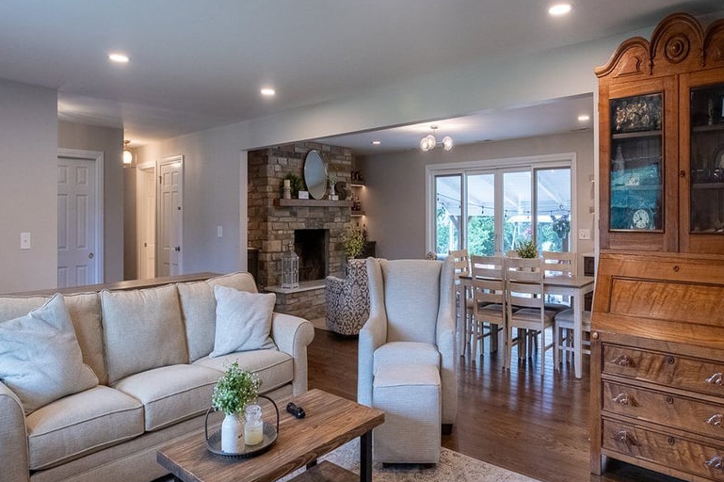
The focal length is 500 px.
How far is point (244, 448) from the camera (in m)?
1.938
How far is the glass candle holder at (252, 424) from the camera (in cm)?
192.6
